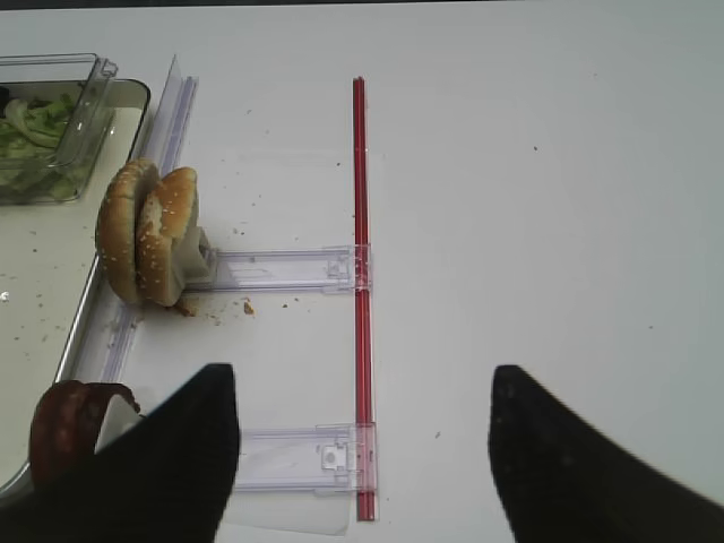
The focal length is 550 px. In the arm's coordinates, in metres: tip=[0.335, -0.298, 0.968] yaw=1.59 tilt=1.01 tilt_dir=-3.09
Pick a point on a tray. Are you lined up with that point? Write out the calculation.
Tray: at (45, 341)
Where the gripper would land, going straight down: below the picture
Offset right in the picture ~ -0.224 m
Offset up in the picture ~ 0.129 m
Picture right, in the arm's axes = (cos(yaw), sin(yaw)) = (cos(1.59), sin(1.59)) = (-0.019, 1.000)
Picture up, in the arm's axes = (-sin(yaw), cos(yaw)) = (-1.000, -0.019)
Move = offset right * picture right + offset up * picture up = -0.224 * (-0.019, 1.000) + 0.129 * (-1.000, -0.019) = (-0.125, -0.226) m
Goal = tip + move = (0.335, -0.298) + (-0.125, -0.226) = (0.210, -0.524) m
Distance to move = sqrt((-0.125)**2 + (-0.226)**2) = 0.258 m
Lined up (within 0.02 m)? 0.258 >= 0.02, so no
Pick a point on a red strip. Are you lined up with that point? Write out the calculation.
Red strip: at (360, 284)
Where the gripper would land, going straight down: below the picture
Offset right in the picture ~ -0.014 m
Offset up in the picture ~ 0.173 m
Picture right, in the arm's axes = (cos(yaw), sin(yaw)) = (cos(1.59), sin(1.59)) = (-0.019, 1.000)
Picture up, in the arm's axes = (-sin(yaw), cos(yaw)) = (-1.000, -0.019)
Move = offset right * picture right + offset up * picture up = -0.014 * (-0.019, 1.000) + 0.173 * (-1.000, -0.019) = (-0.173, -0.017) m
Goal = tip + move = (0.335, -0.298) + (-0.173, -0.017) = (0.162, -0.315) m
Distance to move = sqrt((-0.173)**2 + (-0.017)**2) = 0.174 m
Lined up (within 0.02 m)? 0.174 >= 0.02, so no
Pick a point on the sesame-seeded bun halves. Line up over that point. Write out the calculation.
Sesame-seeded bun halves: at (151, 236)
Where the gripper would land, going straight down: below the picture
Offset right in the picture ~ -0.133 m
Offset up in the picture ~ 0.159 m
Picture right, in the arm's axes = (cos(yaw), sin(yaw)) = (cos(1.59), sin(1.59)) = (-0.019, 1.000)
Picture up, in the arm's axes = (-sin(yaw), cos(yaw)) = (-1.000, -0.019)
Move = offset right * picture right + offset up * picture up = -0.133 * (-0.019, 1.000) + 0.159 * (-1.000, -0.019) = (-0.156, -0.136) m
Goal = tip + move = (0.335, -0.298) + (-0.156, -0.136) = (0.179, -0.434) m
Distance to move = sqrt((-0.156)**2 + (-0.136)**2) = 0.207 m
Lined up before moving (within 0.02 m)? 0.207 >= 0.02, so no
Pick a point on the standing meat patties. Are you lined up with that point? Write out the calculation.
Standing meat patties: at (68, 424)
Where the gripper would land, going straight down: below the picture
Offset right in the picture ~ -0.154 m
Offset up in the picture ~ 0.050 m
Picture right, in the arm's axes = (cos(yaw), sin(yaw)) = (cos(1.59), sin(1.59)) = (-0.019, 1.000)
Picture up, in the arm's axes = (-sin(yaw), cos(yaw)) = (-1.000, -0.019)
Move = offset right * picture right + offset up * picture up = -0.154 * (-0.019, 1.000) + 0.050 * (-1.000, -0.019) = (-0.047, -0.155) m
Goal = tip + move = (0.335, -0.298) + (-0.047, -0.155) = (0.288, -0.453) m
Distance to move = sqrt((-0.047)**2 + (-0.155)**2) = 0.162 m
Lined up (within 0.02 m)? 0.162 >= 0.02, so no
